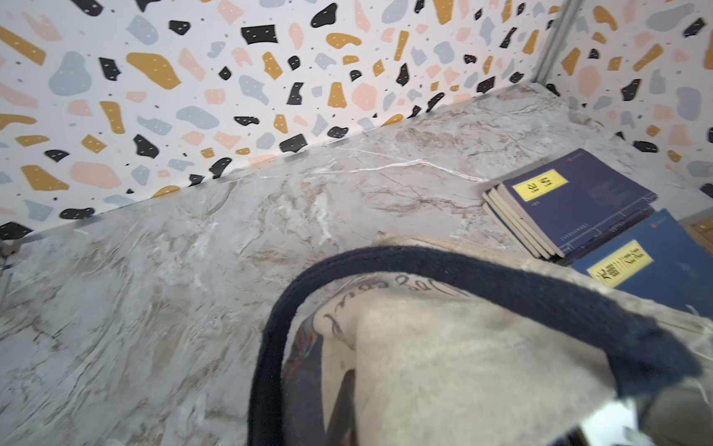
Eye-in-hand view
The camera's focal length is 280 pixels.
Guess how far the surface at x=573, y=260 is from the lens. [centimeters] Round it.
About 35 cm from the camera.
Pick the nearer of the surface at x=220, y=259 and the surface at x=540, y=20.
The surface at x=220, y=259 sits closer.
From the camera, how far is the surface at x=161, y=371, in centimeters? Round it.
Its depth is about 36 cm.
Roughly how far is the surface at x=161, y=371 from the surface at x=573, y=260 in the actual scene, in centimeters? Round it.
The distance is about 54 cm.
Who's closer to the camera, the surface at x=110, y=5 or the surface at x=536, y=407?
The closer one is the surface at x=536, y=407.
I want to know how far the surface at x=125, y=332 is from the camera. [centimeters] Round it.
About 39 cm from the camera.
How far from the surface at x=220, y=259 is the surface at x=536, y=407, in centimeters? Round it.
Straight line: 46 cm.
